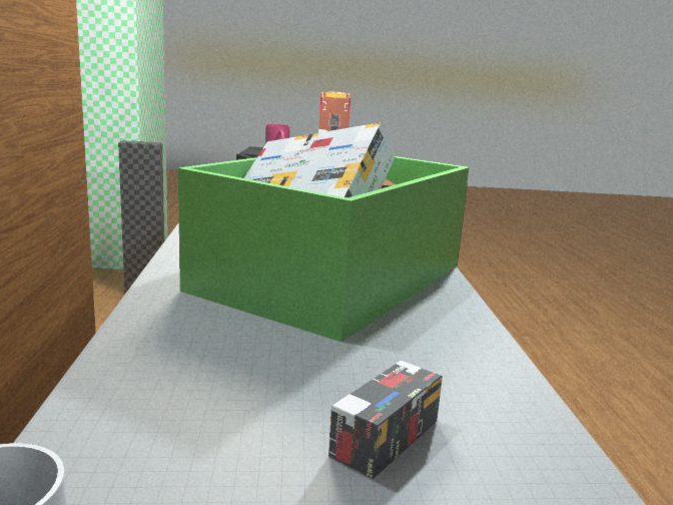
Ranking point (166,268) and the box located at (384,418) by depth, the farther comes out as point (166,268).
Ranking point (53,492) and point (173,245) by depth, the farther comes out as point (173,245).
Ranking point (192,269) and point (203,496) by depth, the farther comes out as point (192,269).
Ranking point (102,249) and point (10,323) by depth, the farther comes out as point (102,249).
